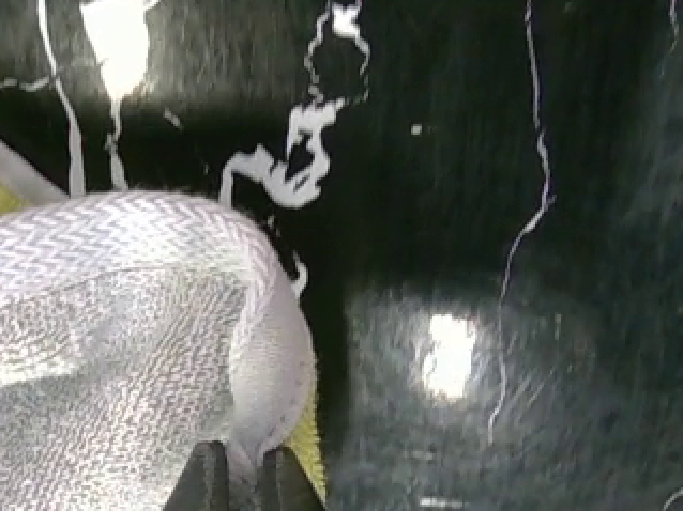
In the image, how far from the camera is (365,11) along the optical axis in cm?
16.2

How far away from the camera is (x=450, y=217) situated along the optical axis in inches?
6.79

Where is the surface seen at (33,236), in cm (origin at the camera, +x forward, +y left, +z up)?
(13.1, 4.9, 0.3)

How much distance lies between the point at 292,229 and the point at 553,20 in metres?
0.06

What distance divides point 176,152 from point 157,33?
2.4 centimetres

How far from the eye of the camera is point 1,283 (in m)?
0.13

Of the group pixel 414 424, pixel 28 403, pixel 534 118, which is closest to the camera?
pixel 28 403

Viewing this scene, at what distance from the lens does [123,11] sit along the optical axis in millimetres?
168

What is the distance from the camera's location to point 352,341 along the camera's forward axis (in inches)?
7.27

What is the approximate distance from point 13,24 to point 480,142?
0.10 m

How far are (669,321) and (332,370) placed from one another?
0.07 meters

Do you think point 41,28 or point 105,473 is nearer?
point 105,473

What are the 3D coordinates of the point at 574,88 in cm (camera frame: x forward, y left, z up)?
(16.2, -4.2, 3.0)

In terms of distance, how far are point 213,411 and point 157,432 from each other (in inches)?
0.43

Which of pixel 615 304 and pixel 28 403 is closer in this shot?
pixel 28 403

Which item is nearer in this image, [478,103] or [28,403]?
[28,403]

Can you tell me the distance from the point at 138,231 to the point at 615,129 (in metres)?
0.09

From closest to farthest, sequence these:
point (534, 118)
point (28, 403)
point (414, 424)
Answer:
1. point (28, 403)
2. point (534, 118)
3. point (414, 424)

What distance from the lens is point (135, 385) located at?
144 millimetres

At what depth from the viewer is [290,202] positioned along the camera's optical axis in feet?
0.58

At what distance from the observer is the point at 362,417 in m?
0.19

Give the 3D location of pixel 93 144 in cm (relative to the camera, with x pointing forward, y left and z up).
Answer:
(17.8, 5.3, 2.4)

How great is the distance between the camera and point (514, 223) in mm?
171
